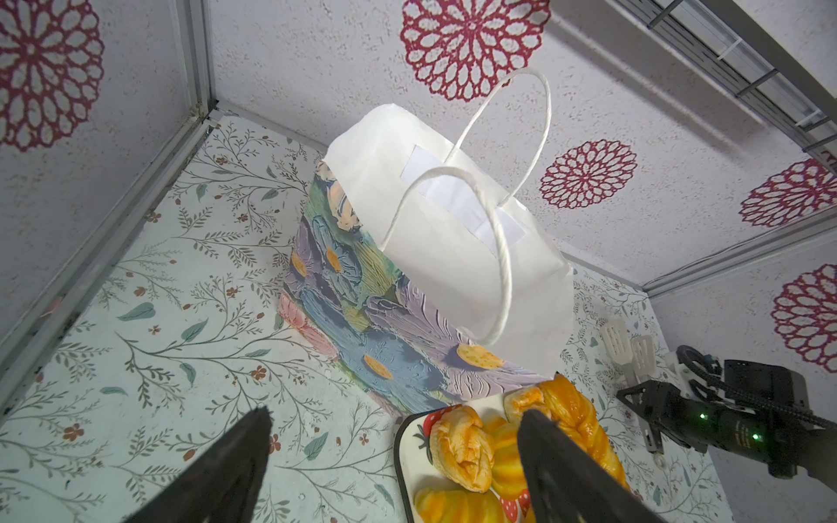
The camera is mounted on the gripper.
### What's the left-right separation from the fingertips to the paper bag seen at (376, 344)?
left: 1.4 cm

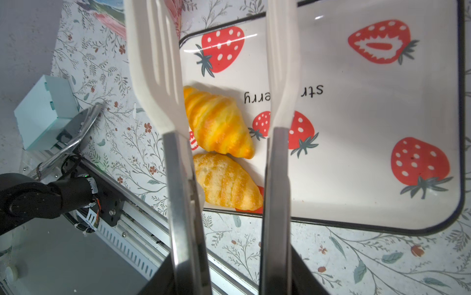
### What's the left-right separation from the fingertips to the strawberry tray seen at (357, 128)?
right: 15.6 cm

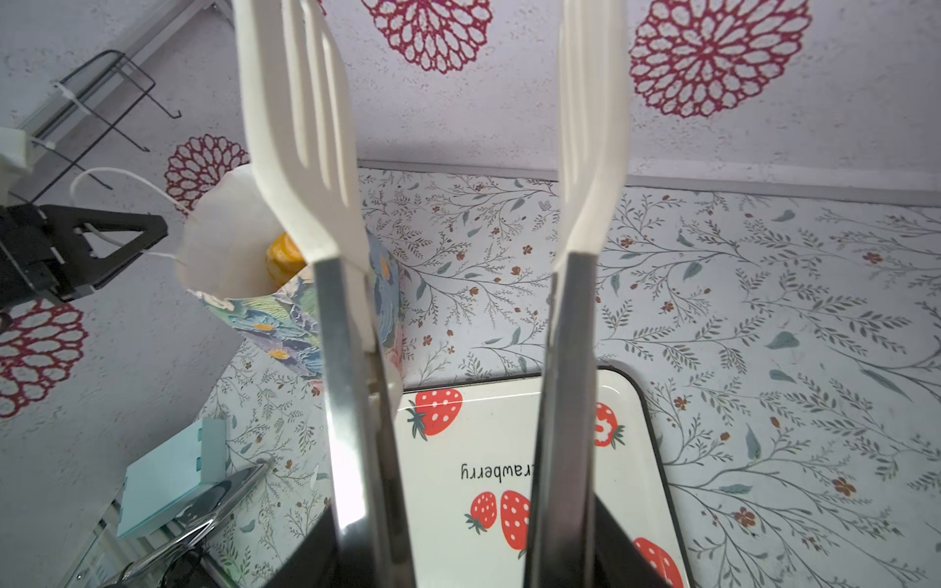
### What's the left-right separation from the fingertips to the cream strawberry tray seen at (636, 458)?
right: 19.1 cm

